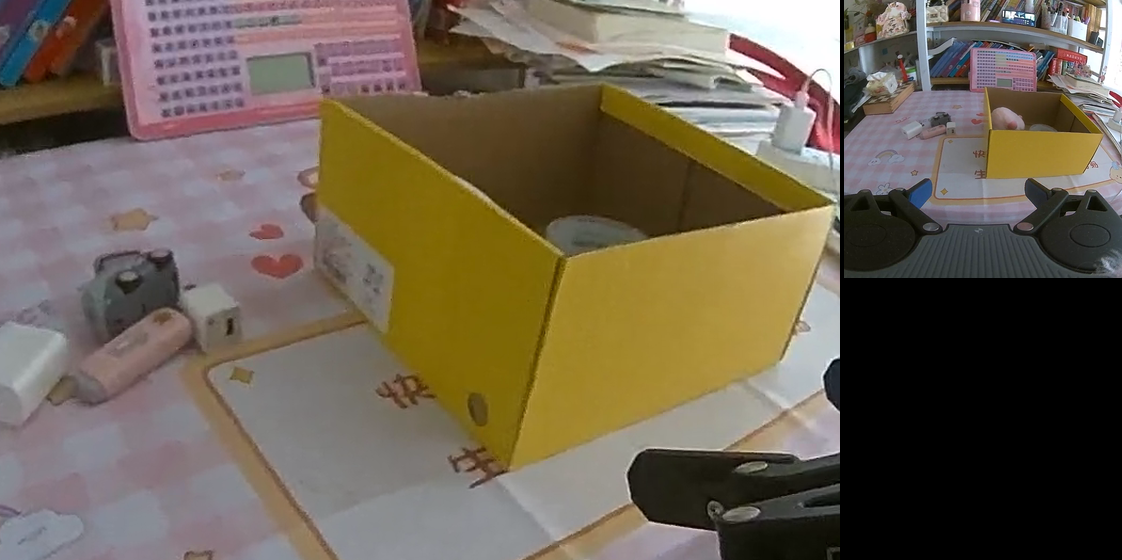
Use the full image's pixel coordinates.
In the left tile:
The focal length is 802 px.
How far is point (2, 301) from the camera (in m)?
0.489
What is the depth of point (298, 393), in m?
0.428
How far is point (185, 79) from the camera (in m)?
0.717
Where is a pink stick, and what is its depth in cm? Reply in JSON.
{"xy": [134, 353], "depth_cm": 42.4}
